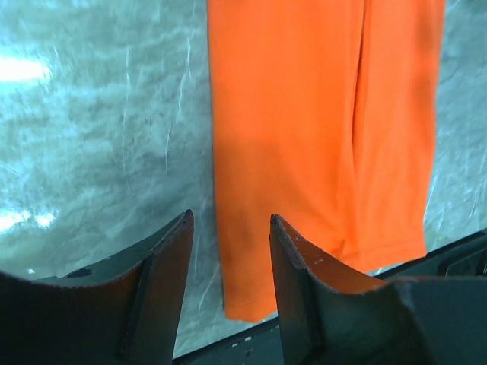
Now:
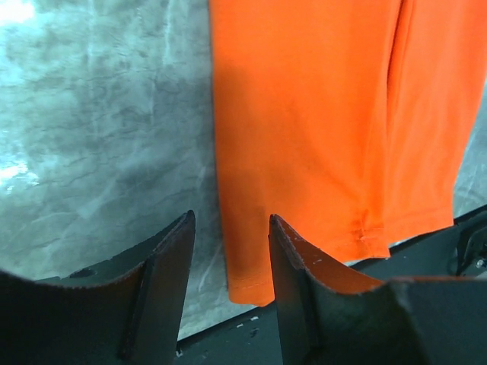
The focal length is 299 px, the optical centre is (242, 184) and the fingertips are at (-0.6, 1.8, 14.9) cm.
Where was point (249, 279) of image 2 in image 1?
[243, 297]
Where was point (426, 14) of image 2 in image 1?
[379, 83]
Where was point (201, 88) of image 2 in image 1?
[204, 138]
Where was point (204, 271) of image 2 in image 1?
[203, 290]
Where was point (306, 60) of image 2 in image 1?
[284, 117]
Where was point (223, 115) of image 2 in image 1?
[220, 158]
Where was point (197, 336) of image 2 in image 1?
[196, 353]
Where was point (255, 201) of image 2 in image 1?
[247, 228]
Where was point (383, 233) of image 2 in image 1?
[361, 261]
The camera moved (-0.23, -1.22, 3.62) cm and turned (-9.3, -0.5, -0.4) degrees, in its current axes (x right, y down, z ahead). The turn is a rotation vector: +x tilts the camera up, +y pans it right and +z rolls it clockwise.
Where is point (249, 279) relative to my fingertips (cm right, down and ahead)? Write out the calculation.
Same point in image 1: (243, 297)
Lens distortion: small
Corrected for the turn = (243, 297) rotated by (9.3, 0.5, 0.4) degrees = (245, 244)
Disparity in y = 244 - 279 = -35 px
Pixels from centre = 244 - 184 = 60 px
Depth = (focal length * move down - pixels from centre * move ahead) / disparity = (299 * (-1.22) - 60 * 3.62) / (-35) = (-364.78 - 217.2) / (-35) = -581.98 / (-35) = 16.6 cm
Right of the camera = (x - centre x) * depth / focal length = (249 - 242) * 16.6 / 299 = 0.4 cm
Down from the camera = (y - centre y) * depth / focal length = (279 - 184) * 16.6 / 299 = 5.3 cm
Offset = (right, down, depth) - fingertips = (0.4, 5.3, 16.6) - (-0.6, 1.8, 14.9) = (1.0, 3.5, 1.7) cm
Between the fingers? no
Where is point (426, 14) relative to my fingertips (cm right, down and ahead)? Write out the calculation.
Same point in image 1: (379, 83)
Lens distortion: small
Corrected for the turn = (379, 83) rotated by (9.3, 0.5, 0.4) degrees = (393, 26)
Disparity in x = 393 - 426 = -33 px
Pixels from centre = 393 - 242 = 151 px
Depth = (focal length * move right - pixels from centre * move ahead) / disparity = (299 * (-0.23) - 151 * 3.62) / (-33) = (-68.77 - 546.62) / (-33) = -615.39 / (-33) = 18.6 cm
Right of the camera ~ 11.6 cm
Down from the camera ~ -10.7 cm
Offset = (right, down, depth) - fingertips = (11.6, -10.7, 18.6) - (-0.6, 1.8, 14.9) = (12.2, -12.5, 3.7) cm
Between the fingers? no
